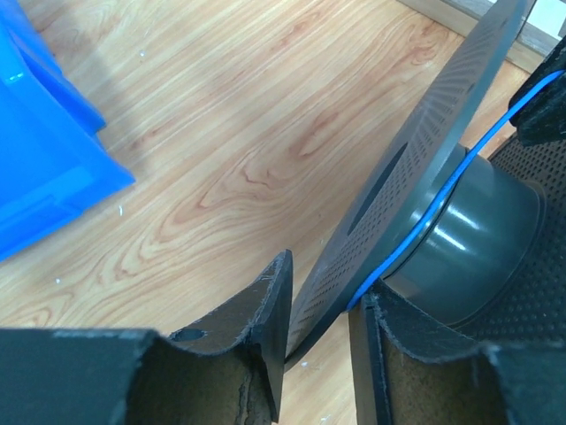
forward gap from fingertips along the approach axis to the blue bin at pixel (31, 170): 0.119 metres
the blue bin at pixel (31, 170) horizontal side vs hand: left
